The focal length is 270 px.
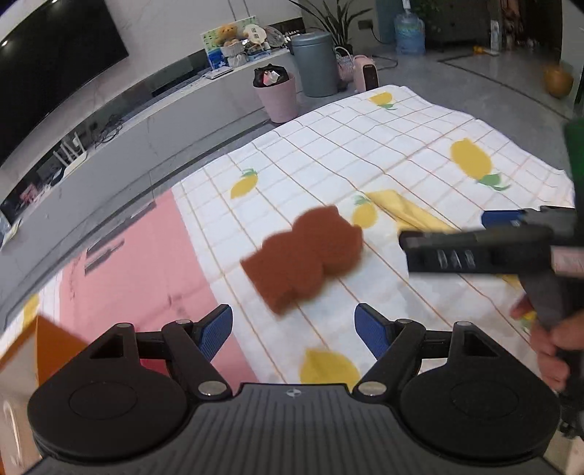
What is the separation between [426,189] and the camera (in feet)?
1.030

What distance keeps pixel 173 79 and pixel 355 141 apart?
5.079ft

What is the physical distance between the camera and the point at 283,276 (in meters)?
0.251

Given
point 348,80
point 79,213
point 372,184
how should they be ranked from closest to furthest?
1. point 372,184
2. point 79,213
3. point 348,80

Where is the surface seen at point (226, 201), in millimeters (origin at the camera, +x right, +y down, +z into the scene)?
(-96, -63, 387)

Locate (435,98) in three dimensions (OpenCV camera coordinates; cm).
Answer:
(82.1, -84.5, 125.2)

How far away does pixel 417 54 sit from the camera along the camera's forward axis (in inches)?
70.06

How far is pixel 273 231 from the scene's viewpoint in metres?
0.328

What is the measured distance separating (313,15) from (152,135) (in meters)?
1.388

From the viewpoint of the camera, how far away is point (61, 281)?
37.8cm

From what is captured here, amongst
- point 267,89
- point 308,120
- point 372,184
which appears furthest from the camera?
point 267,89

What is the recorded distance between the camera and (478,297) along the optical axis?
217mm

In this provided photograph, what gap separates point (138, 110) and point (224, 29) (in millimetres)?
730

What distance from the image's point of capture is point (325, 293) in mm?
264

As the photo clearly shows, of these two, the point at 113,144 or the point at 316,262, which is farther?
the point at 113,144

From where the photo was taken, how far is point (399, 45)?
5.920ft

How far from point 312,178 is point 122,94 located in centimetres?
159.8

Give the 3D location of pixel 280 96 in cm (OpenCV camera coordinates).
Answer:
(-6.4, -72.6, 119.7)

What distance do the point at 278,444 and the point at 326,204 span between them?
307 mm

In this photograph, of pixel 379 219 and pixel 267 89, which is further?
pixel 267 89

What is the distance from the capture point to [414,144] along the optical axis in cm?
37.2

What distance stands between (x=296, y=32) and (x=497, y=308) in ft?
6.232

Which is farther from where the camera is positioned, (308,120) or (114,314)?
(308,120)
